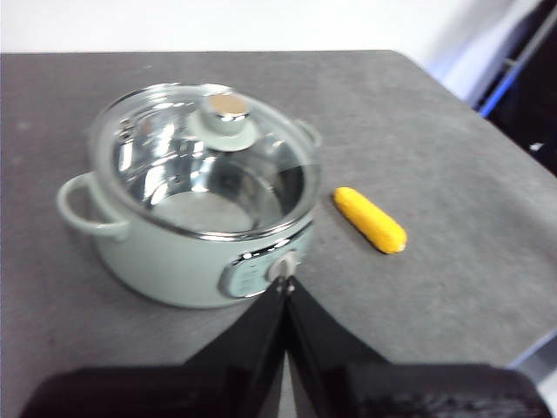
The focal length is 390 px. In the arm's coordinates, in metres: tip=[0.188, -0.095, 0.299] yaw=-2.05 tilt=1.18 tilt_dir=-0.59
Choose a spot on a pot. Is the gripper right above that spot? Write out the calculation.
Pot: at (199, 235)
Going straight down, the gripper lands: below the image
Error right in the image ~ -0.036 m
Error up in the image ~ 0.152 m
Image right, in the arm's axes = (cos(yaw), sin(yaw)) = (cos(-2.05), sin(-2.05)) = (-0.461, -0.887)
Image up, in the arm's axes = (-sin(yaw), cos(yaw)) = (0.887, -0.461)
Move = error right * image right + error up * image up = -0.036 * (-0.461, -0.887) + 0.152 * (0.887, -0.461) = (0.151, -0.038) m
Target = tip + move = (0.188, -0.095) + (0.151, -0.038) = (0.339, -0.133) m
Length of the move = sqrt(0.151**2 + (-0.038)**2) = 0.156 m
Lined up (within 0.02 m)? 0.156 >= 0.02, so no
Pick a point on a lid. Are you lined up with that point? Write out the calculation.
Lid: at (204, 161)
Going straight down, the gripper lands: below the image
Error right in the image ~ -0.050 m
Error up in the image ~ 0.330 m
Image right, in the arm's axes = (cos(yaw), sin(yaw)) = (cos(-2.05), sin(-2.05)) = (-0.461, -0.887)
Image up, in the arm's axes = (-sin(yaw), cos(yaw)) = (0.887, -0.461)
Move = error right * image right + error up * image up = -0.050 * (-0.461, -0.887) + 0.330 * (0.887, -0.461) = (0.316, -0.108) m
Target = tip + move = (0.188, -0.095) + (0.316, -0.108) = (0.504, -0.203) m
Length of the move = sqrt(0.316**2 + (-0.108)**2) = 0.334 m
Lined up (within 0.02 m)? 0.334 >= 0.02, so no
